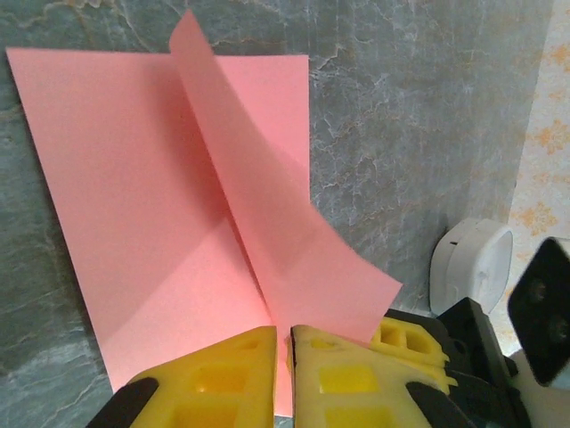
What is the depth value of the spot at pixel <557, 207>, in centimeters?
About 59.0 cm.

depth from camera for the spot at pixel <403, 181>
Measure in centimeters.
About 24.2 cm.

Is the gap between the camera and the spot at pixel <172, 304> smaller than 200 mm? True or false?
True.

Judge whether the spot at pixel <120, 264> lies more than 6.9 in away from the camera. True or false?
False.

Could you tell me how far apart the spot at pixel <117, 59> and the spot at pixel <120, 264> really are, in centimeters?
About 5.7 cm.

